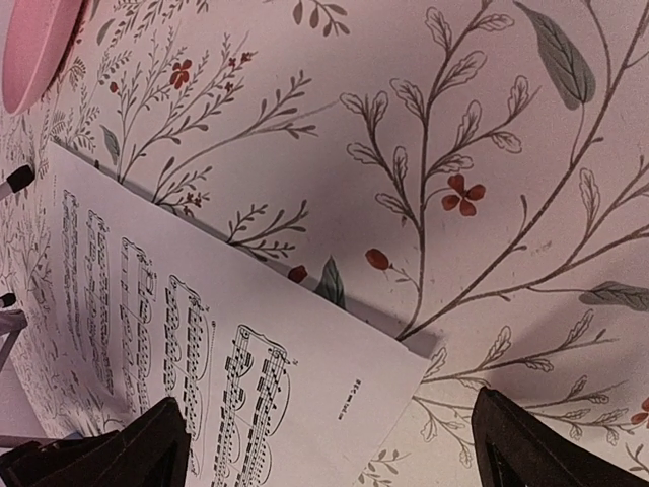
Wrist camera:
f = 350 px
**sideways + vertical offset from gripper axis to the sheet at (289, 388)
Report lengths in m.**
left: 0.017 meters, then down: 0.025 meters

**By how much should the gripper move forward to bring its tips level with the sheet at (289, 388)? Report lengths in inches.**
1.3 inches

